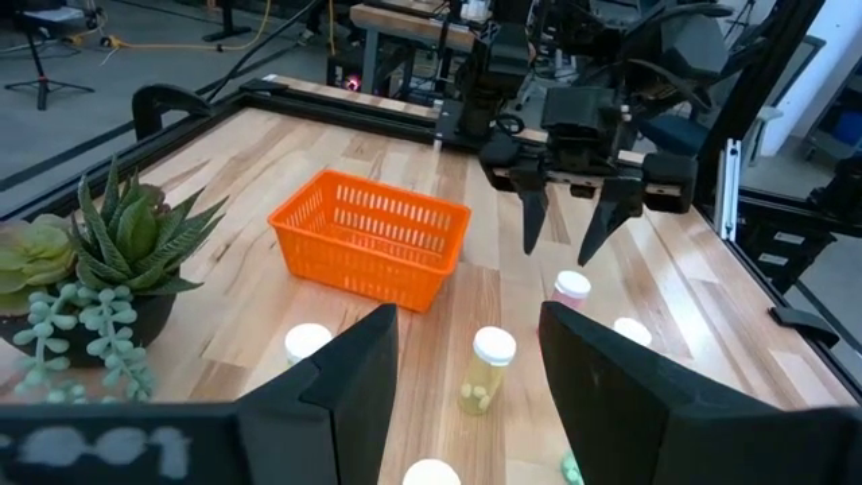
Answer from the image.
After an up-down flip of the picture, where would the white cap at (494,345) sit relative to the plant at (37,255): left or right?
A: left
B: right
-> B
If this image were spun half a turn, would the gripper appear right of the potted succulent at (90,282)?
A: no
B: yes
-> A
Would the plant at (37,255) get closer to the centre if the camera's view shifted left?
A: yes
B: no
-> A
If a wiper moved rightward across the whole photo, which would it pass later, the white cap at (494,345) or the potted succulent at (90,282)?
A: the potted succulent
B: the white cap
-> B
